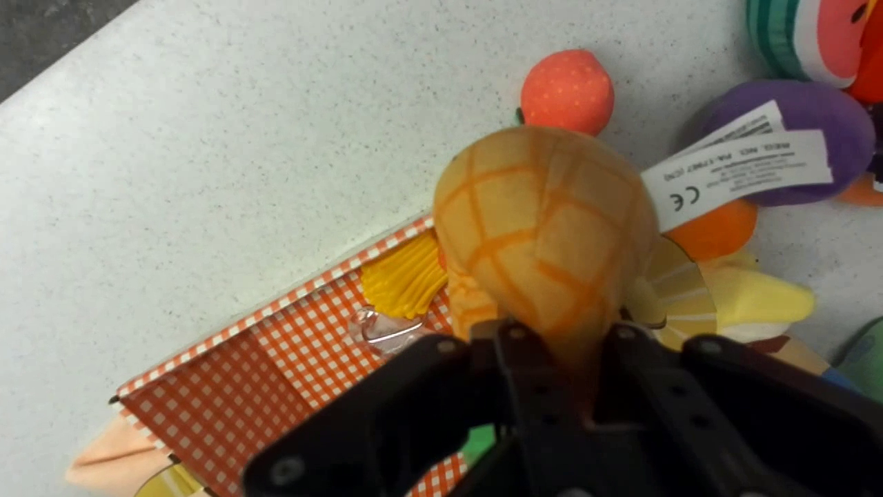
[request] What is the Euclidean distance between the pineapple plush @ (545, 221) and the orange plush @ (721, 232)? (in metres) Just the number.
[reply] 0.221
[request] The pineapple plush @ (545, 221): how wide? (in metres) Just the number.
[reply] 0.066
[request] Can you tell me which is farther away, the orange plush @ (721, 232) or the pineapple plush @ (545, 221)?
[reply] orange plush
